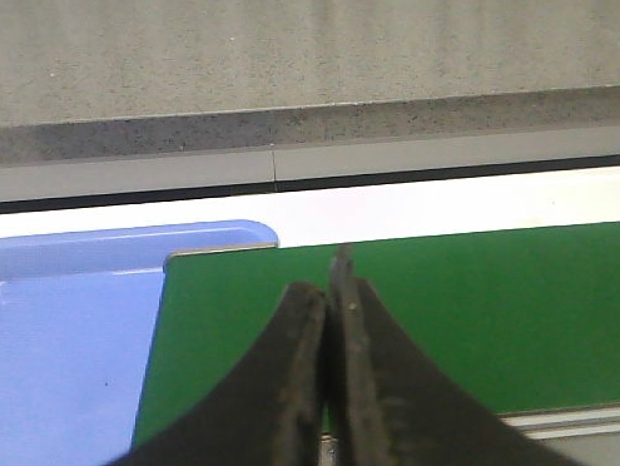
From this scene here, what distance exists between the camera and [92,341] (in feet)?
1.547

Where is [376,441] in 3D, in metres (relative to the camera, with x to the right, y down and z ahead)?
(0.007, 0.023, 0.071)

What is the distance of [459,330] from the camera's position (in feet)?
1.220

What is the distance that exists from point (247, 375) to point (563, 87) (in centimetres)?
56.3

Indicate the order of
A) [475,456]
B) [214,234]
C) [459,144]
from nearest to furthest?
[475,456], [214,234], [459,144]

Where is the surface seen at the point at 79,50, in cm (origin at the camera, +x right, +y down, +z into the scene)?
(-26.3, -20.8, 69.8)

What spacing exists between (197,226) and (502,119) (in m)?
0.306

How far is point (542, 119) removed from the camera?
23.04 inches

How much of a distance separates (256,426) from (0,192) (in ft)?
2.010

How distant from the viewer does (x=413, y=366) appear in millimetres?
85

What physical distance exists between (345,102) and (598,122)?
9.89 inches

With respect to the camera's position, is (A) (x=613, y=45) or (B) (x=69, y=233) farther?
(A) (x=613, y=45)

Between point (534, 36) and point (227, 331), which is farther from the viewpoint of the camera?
point (534, 36)

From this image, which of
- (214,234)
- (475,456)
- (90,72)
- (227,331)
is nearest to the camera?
(475,456)

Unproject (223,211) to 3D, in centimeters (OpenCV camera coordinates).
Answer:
(-8.4, -2.1, 59.8)

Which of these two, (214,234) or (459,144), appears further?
(459,144)

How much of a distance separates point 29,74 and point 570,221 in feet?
1.841

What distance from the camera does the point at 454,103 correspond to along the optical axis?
570 millimetres

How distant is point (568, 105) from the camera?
0.576 m

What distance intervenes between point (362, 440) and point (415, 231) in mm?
494

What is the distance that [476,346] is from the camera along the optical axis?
1.186ft

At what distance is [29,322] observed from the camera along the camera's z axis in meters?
0.491

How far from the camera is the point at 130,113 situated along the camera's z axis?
56.4 cm
